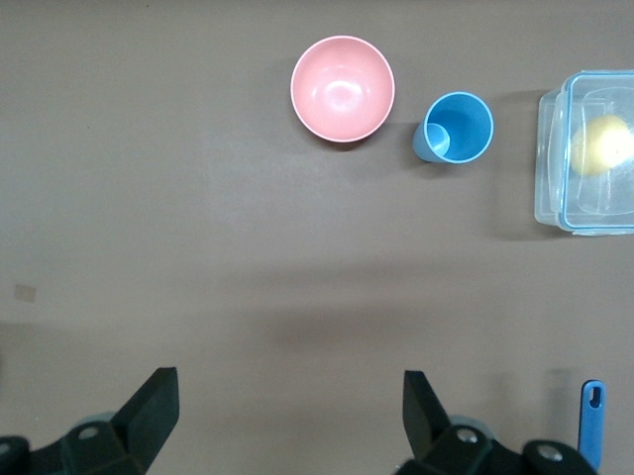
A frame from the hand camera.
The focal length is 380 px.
<question>please estimate depth for pixel (243, 389)
Report lengths in mm. Just the number.</question>
<answer>579</answer>
<question>please estimate depth for pixel (172, 331)
Report lengths in mm. Just the number.</question>
<answer>570</answer>
<question>please estimate depth for pixel (300, 381)
Report lengths in mm. Just the number.</question>
<answer>580</answer>
